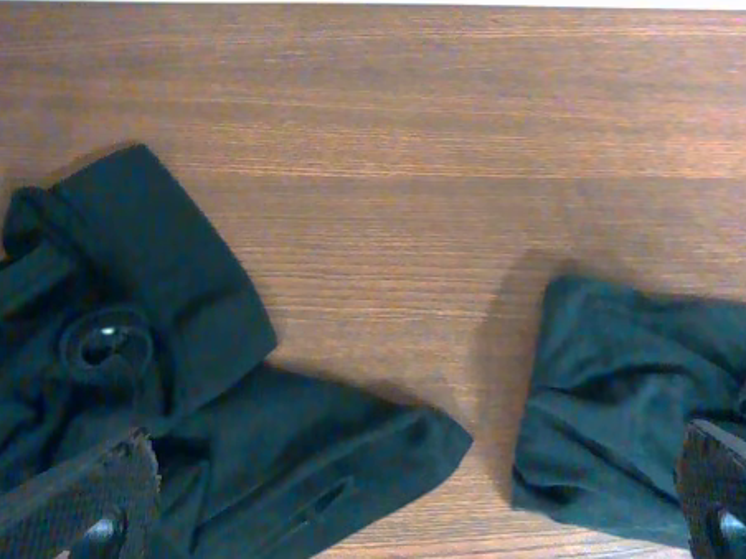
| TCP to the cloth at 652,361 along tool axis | 21.3 cm |
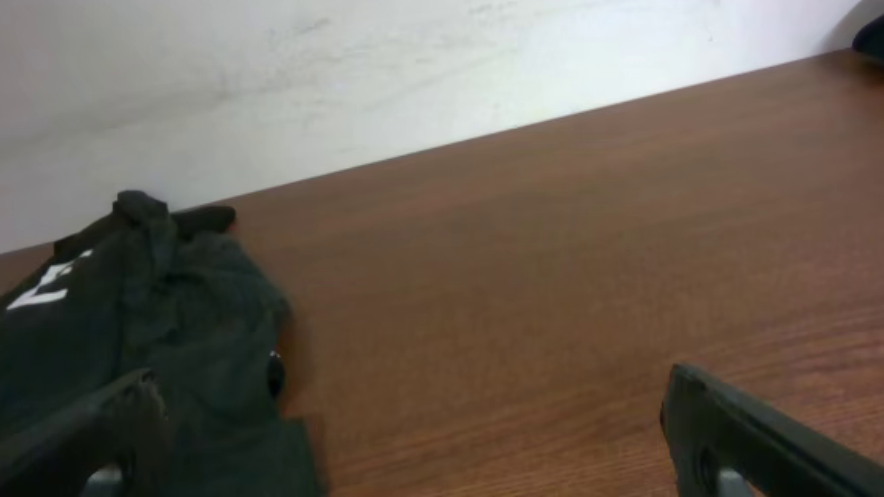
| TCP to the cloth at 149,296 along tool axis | 28.2 cm |
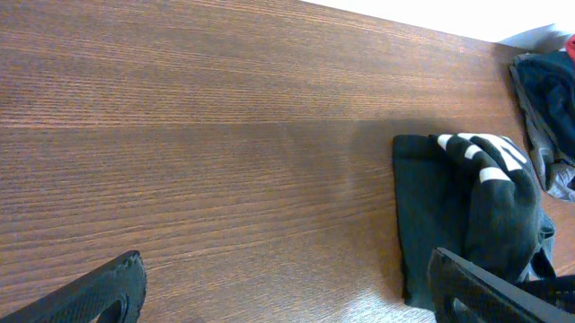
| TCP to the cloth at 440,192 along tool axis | 21.7 cm |
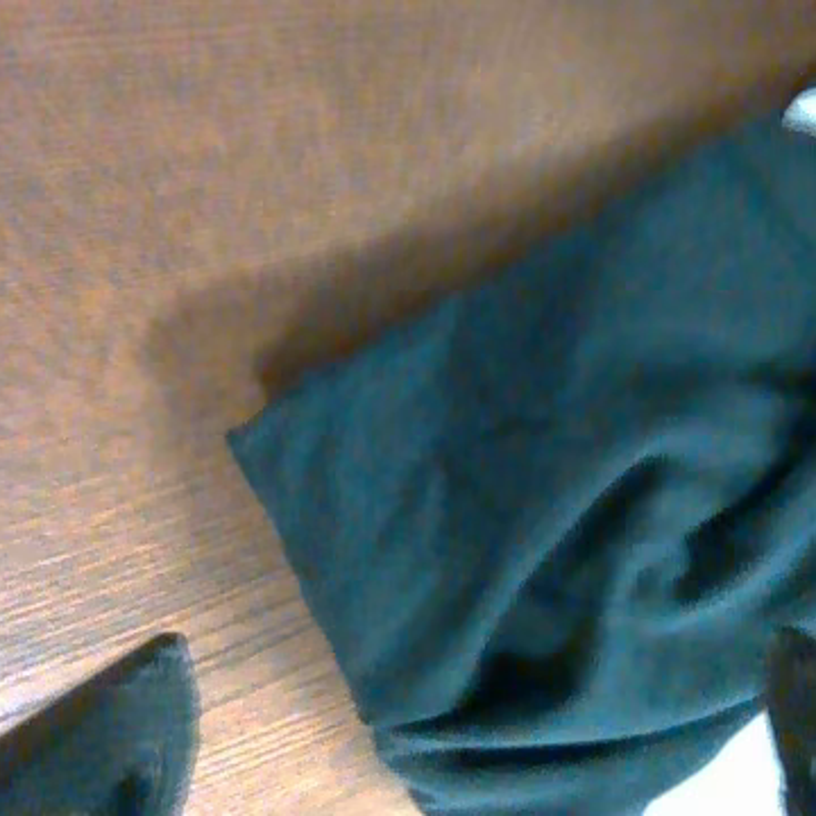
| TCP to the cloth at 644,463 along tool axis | 8.1 cm |
